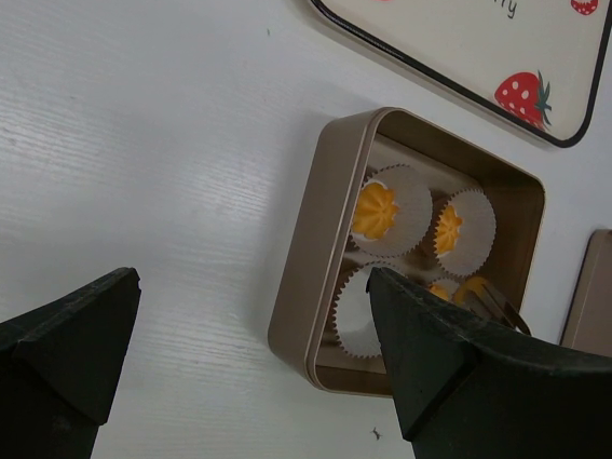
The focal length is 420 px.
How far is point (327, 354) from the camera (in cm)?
31.9
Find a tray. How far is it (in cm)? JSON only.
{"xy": [515, 40], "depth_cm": 38.2}
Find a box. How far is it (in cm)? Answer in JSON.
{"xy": [361, 143], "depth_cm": 25.9}
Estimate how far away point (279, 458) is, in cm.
31.1
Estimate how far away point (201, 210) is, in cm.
27.0
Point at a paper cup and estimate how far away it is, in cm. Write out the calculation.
Position in the image: (472, 206)
Edges: (449, 272), (475, 189)
Size in pixels = √((475 - 449)² + (272 - 189)²) = 87 px
True size ≈ 7.0 cm
Depth = focal length × true size / size in pixels = 420 × 7.0 / 87 = 33.8 cm
